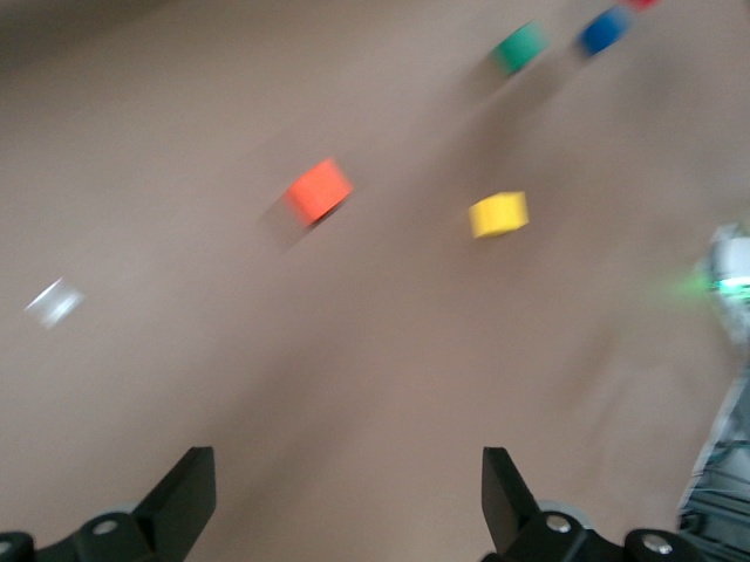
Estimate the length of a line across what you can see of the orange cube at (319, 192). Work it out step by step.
Actual size ≈ 5.1 cm
Endpoints: (305, 173), (331, 209)
Size in the image = √((331 - 305)² + (209 - 173)²) = 44 px
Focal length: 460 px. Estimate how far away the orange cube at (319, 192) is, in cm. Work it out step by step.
Distance from the camera = focal length · actual size / size in the image = 460 · 5.1 / 44 = 53.3 cm
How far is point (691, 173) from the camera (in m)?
0.995
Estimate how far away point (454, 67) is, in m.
0.714
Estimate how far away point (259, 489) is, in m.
0.516
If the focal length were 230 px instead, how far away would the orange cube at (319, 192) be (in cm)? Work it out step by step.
Distance from the camera = focal length · actual size / size in the image = 230 · 5.1 / 44 = 26.7 cm
